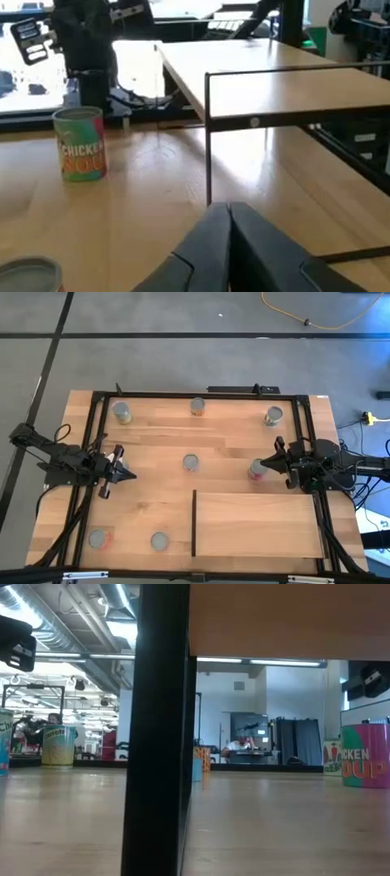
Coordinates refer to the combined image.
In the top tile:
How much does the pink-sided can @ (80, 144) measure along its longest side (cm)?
~10.0 cm.
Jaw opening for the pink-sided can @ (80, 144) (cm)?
~6.0 cm.
